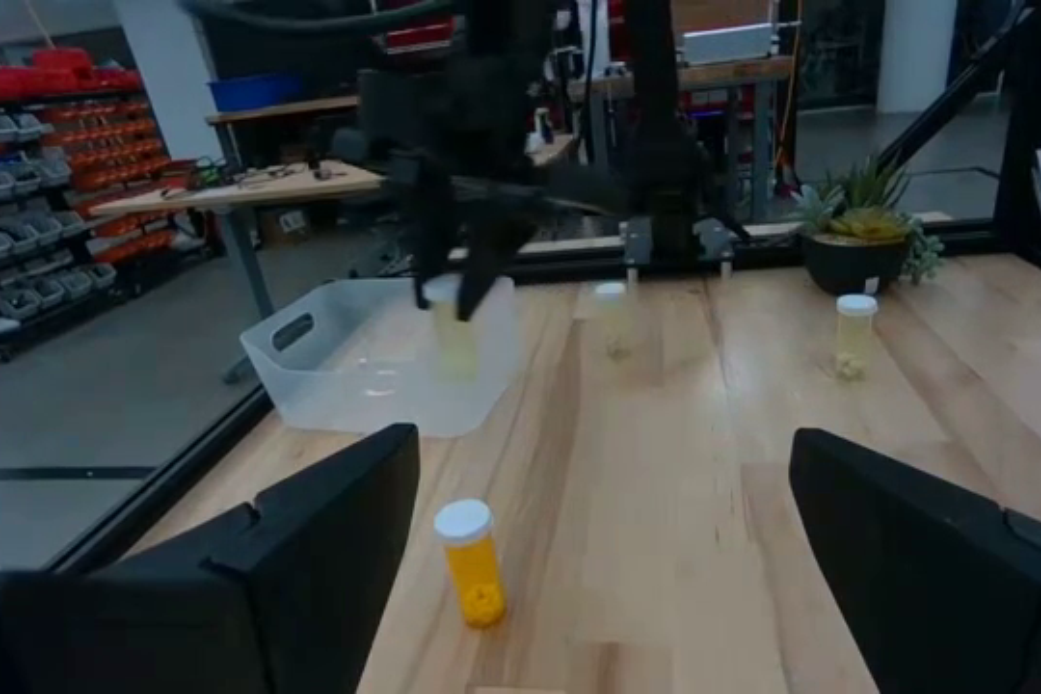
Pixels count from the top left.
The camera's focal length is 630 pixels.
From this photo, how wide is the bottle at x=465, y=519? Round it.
Roughly 2 centimetres.

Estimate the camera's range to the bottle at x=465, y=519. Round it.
Roughly 29 centimetres.

